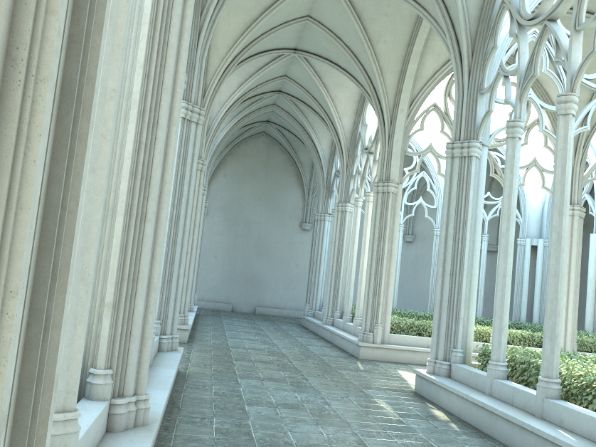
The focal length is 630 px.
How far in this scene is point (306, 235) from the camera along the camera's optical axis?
2730 cm

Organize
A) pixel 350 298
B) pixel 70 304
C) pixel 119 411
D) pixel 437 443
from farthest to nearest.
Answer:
1. pixel 350 298
2. pixel 437 443
3. pixel 119 411
4. pixel 70 304

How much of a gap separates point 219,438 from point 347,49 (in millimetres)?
10980

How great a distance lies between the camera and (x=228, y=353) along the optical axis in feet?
41.4

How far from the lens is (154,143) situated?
492 centimetres

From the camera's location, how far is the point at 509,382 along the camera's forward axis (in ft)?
26.4

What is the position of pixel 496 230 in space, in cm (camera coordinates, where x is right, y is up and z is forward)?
(887, -30, 2826)

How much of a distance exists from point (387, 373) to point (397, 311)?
10236mm

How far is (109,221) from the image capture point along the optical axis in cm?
472

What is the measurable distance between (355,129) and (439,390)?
11089 mm

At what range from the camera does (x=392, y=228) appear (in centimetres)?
1469

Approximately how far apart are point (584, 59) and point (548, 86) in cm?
870

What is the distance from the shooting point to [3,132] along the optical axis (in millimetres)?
1167

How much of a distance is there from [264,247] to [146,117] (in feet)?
73.1

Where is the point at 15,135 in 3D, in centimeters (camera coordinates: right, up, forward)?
(-53, 16, 117)

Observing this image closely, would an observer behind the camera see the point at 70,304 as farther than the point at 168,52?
No

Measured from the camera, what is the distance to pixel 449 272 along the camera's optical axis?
32.7 feet

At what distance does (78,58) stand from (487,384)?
25.7 ft

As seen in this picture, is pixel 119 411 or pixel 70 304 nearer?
pixel 70 304

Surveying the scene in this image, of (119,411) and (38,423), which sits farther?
(119,411)

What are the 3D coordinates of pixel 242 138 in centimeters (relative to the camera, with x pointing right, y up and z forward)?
(-231, 351, 2599)

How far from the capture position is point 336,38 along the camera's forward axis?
49.0ft

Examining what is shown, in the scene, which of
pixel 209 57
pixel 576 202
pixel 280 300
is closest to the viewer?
pixel 209 57
